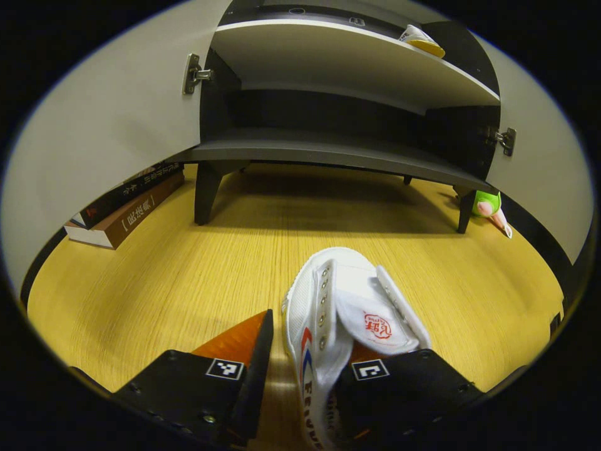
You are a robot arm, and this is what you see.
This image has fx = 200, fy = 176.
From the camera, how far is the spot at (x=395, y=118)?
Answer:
The distance from the camera to the spot at (x=395, y=118) is 38.9 cm.
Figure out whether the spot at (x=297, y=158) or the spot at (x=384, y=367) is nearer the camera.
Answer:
From the camera's viewpoint, the closer of the spot at (x=384, y=367) and the spot at (x=297, y=158) is the spot at (x=384, y=367).
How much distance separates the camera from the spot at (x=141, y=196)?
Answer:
From the look of it, the spot at (x=141, y=196) is 24.8 cm from the camera.
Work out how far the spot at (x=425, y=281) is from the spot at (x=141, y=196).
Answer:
The vector from the spot at (x=425, y=281) to the spot at (x=141, y=196) has a length of 43.5 cm.
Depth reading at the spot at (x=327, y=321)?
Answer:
In this image, the depth of the spot at (x=327, y=321) is roughly 10.9 cm.
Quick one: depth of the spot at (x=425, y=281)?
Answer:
The depth of the spot at (x=425, y=281) is 20.1 cm.
